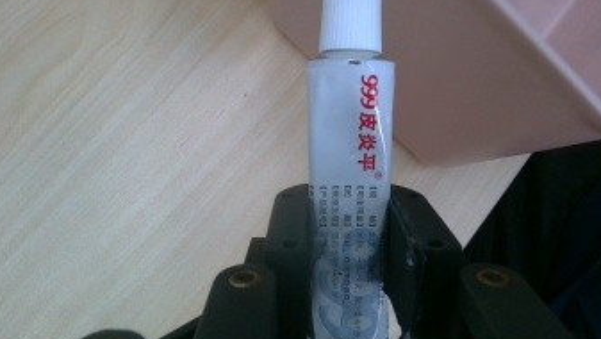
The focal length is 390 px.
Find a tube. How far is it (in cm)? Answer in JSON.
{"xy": [350, 77], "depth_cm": 9.1}
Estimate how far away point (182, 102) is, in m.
0.208
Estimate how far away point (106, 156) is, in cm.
19.9
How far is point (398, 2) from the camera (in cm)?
13.2
